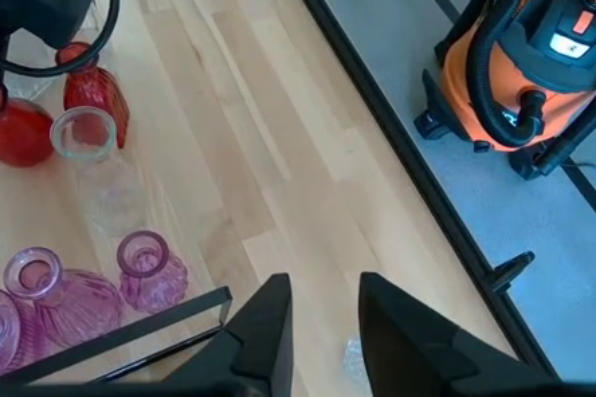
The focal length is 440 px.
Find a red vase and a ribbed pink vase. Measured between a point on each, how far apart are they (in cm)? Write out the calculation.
Red vase: at (14, 120), depth ~ 40.8 cm
Ribbed pink vase: at (77, 299), depth ~ 34.5 cm
Offset across the image ~ 18.2 cm
Depth offset = 40.8 - 34.5 = 6.3 cm
Straight-line distance = sqrt(offset across the image**2 + depth offset**2) = sqrt(18.2**2 + 6.3**2) = 19.3 cm
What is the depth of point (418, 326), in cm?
7.5
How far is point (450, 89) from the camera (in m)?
1.469
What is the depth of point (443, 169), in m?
1.612
